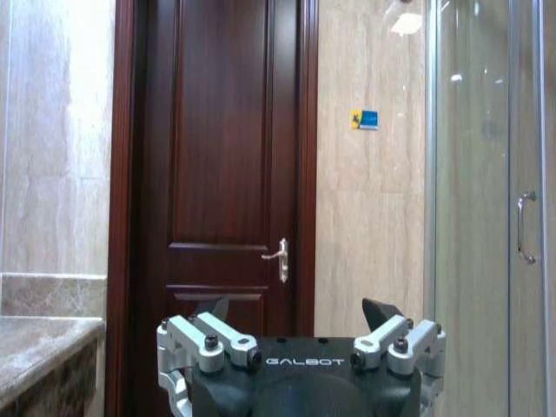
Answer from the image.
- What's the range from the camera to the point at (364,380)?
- Roughly 12.1cm.
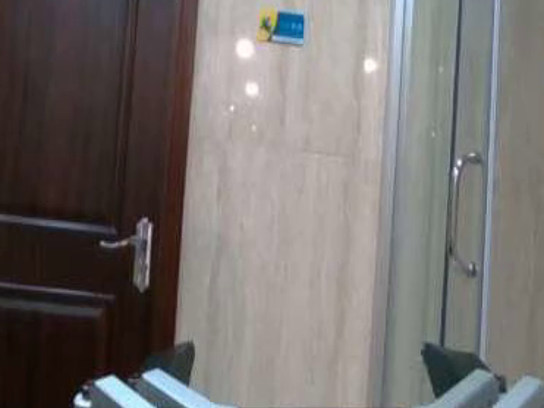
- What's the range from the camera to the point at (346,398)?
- Roughly 114.2cm.
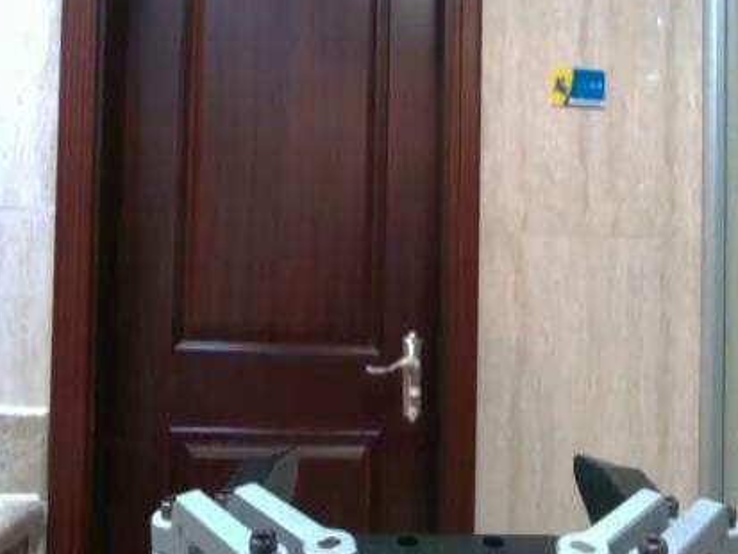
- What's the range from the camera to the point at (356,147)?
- Roughly 123.7cm.
